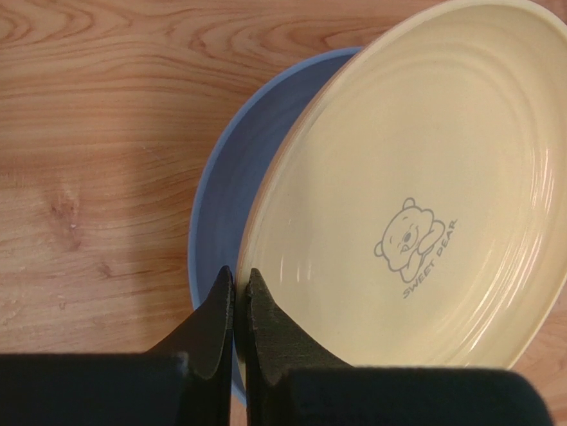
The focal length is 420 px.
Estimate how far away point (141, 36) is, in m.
0.214
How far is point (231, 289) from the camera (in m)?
0.122
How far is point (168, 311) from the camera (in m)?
0.216
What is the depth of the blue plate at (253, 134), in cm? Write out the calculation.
True span: about 11.5 cm
Edges: (188, 273), (309, 58)
Span in pixels = sqrt((309 - 188)^2 + (273 - 58)^2) = 247 px
Distance from the camera = focal length * true span / span in pixels = 420 * 11.5 / 247 = 19.6 cm
